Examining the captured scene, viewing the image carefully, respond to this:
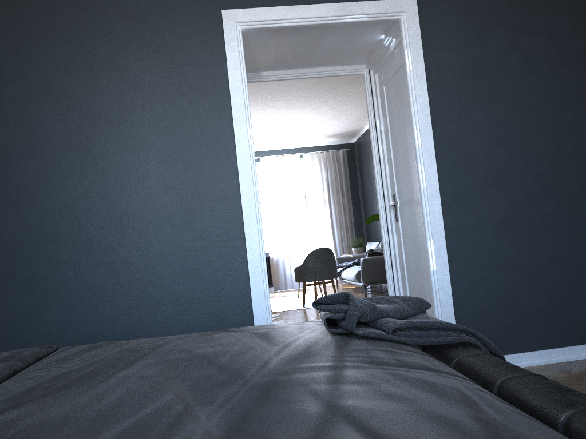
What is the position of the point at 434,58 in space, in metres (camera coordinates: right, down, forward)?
(0.86, -1.03, 3.09)

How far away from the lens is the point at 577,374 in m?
2.77

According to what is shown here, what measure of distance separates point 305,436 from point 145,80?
2658 mm

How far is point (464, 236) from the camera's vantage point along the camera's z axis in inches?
120

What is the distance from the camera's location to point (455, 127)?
308 cm

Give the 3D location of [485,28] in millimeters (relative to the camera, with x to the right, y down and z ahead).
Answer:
(1187, -1227, 3129)

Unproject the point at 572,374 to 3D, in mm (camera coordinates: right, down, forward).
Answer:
(1531, 806, 2778)

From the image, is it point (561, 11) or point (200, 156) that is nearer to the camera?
point (200, 156)

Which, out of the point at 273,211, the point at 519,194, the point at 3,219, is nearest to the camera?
the point at 3,219

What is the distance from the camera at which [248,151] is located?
2.93 m

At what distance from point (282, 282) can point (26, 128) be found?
7.86 metres

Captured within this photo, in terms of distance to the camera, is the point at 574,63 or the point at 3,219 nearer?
the point at 3,219

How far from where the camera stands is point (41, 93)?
2.86 meters

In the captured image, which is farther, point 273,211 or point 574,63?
point 273,211

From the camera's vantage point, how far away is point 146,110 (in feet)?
9.55

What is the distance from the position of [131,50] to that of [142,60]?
0.09 metres

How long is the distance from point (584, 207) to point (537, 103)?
70cm

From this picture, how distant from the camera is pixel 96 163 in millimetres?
2873

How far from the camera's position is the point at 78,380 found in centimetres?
115

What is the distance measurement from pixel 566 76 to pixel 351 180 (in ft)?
25.2

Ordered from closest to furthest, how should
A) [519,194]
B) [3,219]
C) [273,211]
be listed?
1. [3,219]
2. [519,194]
3. [273,211]

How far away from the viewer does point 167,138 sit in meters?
2.92

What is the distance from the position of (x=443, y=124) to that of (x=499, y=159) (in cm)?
41
